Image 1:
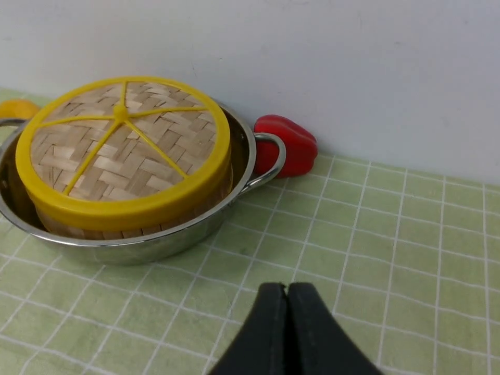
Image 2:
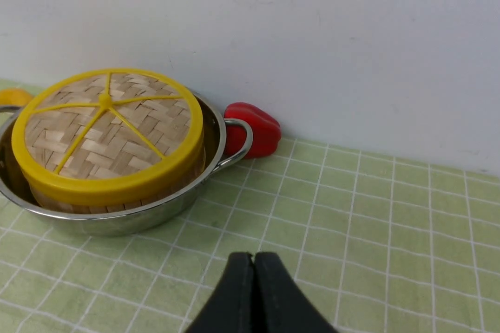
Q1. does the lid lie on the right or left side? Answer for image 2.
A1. left

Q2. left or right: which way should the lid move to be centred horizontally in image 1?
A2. right

